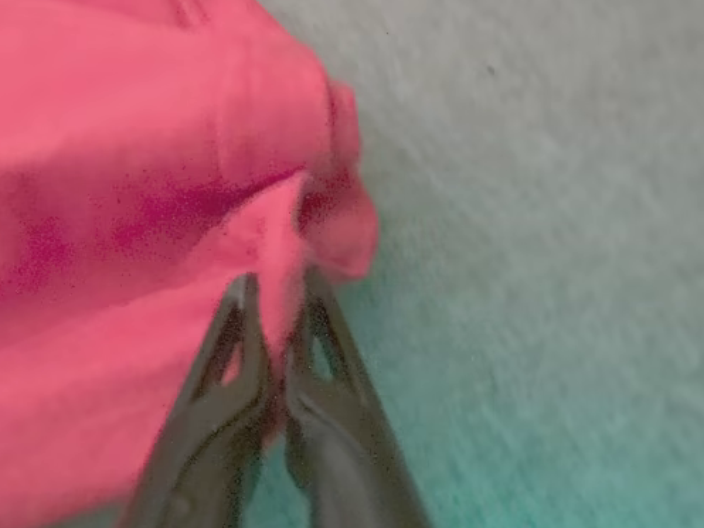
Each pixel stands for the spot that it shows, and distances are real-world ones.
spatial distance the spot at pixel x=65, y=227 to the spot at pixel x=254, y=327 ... 4.4 centimetres
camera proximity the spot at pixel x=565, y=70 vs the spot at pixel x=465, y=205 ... The spot at pixel x=465, y=205
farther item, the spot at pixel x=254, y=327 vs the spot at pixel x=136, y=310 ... The spot at pixel x=136, y=310
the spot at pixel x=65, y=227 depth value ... 11.5 centimetres
